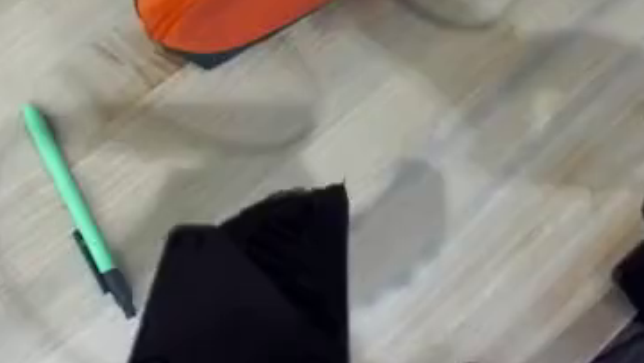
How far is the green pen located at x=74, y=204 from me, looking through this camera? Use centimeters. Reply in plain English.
About 40.8 cm.

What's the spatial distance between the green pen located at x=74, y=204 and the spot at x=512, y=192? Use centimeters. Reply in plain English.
About 30.4 cm.

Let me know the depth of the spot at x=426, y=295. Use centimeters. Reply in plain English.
It's roughly 46.9 cm from the lens.

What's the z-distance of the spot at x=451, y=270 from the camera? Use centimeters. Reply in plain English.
I'd estimate 47.3 cm.

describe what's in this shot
A close view of a pale wood-look surface with a green pen, part of an orange object at the top, a black shape at the bottom, and something dark at the right edge.

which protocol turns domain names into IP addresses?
DNS

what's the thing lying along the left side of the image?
a green and black pen

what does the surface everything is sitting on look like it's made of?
It looks like light wood or a wood-grain laminate.

